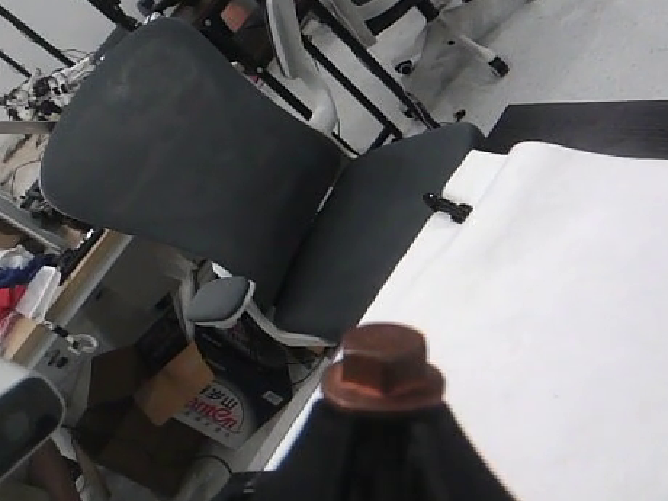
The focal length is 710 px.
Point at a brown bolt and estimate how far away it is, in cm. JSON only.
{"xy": [381, 375], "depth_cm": 10.7}
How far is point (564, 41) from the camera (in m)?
2.190
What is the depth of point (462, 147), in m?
1.375
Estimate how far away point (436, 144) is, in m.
1.454
